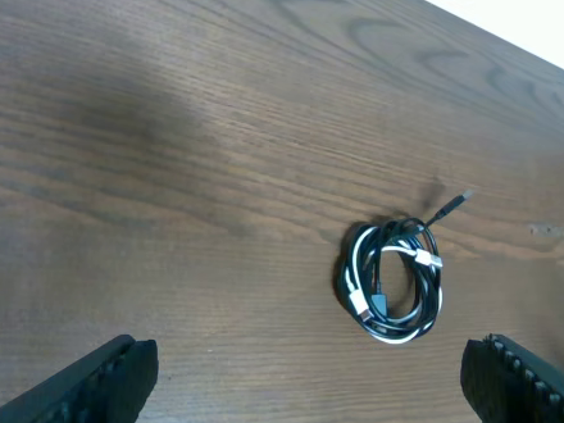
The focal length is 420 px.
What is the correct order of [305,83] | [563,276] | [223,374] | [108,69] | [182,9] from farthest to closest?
[563,276], [305,83], [182,9], [108,69], [223,374]

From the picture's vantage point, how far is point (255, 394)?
0.293m

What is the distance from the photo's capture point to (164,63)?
13.35 inches

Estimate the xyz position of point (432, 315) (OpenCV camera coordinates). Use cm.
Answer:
(12.9, 8.9, 34.6)

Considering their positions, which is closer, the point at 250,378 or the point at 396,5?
the point at 250,378

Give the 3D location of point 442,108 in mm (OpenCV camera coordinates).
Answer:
(193, -124, 484)

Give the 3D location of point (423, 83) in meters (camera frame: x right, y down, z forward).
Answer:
(0.168, -0.151, 0.482)

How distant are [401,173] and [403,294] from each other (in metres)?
0.124

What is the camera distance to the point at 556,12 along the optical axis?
1.821ft

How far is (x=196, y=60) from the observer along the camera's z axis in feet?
1.157

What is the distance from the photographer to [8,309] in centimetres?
24.9

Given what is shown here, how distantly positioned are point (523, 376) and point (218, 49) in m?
0.352

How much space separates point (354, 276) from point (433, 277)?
91 mm

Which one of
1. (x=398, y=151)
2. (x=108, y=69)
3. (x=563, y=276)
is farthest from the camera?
(x=563, y=276)

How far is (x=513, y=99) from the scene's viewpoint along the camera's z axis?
56.6 centimetres

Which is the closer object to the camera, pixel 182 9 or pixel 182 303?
pixel 182 303

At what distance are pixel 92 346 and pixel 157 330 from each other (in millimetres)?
38

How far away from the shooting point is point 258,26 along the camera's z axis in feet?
1.289

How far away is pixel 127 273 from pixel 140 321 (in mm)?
32

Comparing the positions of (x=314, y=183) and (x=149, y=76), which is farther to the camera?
(x=314, y=183)

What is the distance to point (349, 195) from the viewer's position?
0.382 metres

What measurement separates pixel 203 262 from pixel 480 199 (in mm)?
331

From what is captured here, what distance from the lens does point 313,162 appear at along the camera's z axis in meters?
0.375
